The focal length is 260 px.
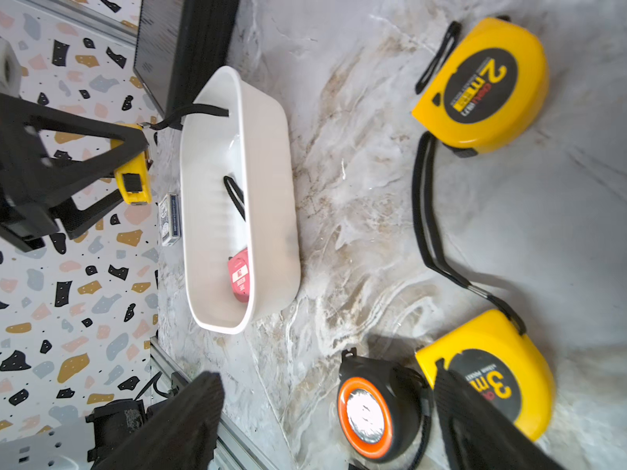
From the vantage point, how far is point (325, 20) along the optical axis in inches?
9.85

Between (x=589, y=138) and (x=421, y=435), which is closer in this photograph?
(x=589, y=138)

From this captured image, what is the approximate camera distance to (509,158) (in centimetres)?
14.2

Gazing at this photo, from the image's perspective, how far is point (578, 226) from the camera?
12.2 centimetres

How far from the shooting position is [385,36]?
0.660ft

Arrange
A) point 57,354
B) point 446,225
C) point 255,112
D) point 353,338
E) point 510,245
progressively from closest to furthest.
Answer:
1. point 510,245
2. point 446,225
3. point 353,338
4. point 255,112
5. point 57,354

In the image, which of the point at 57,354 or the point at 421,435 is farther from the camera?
the point at 57,354

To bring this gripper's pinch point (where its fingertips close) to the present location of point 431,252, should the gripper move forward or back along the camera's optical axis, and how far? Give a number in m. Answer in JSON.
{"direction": "forward", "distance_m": 0.079}

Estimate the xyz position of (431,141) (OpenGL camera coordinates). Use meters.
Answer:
(0.078, 0.058, -0.171)

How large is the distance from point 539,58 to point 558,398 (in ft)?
0.507

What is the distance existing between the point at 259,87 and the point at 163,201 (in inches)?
14.43

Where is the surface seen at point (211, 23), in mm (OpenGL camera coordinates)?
(-137, 267, -366)

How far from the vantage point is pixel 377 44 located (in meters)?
0.207

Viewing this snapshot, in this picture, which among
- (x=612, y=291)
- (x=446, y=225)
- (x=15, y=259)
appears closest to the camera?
(x=612, y=291)

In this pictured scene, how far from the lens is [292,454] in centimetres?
28.9

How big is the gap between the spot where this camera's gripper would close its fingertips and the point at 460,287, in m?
0.111

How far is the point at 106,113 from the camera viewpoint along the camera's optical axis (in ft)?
2.206

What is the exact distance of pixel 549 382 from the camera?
0.118 m

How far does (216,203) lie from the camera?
0.367m

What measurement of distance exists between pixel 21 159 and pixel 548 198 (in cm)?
29.7

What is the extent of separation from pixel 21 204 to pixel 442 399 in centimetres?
25.0

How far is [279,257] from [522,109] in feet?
0.637

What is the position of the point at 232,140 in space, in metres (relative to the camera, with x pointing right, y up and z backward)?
(-0.110, 0.121, -0.370)

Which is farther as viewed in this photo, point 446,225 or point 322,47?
point 322,47

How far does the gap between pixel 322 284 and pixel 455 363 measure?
133 millimetres

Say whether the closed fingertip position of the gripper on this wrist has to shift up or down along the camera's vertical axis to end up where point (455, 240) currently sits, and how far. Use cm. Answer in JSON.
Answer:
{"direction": "up", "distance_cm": 4.7}

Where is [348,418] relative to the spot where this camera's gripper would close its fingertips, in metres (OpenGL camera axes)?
(0.018, -0.069, -0.088)
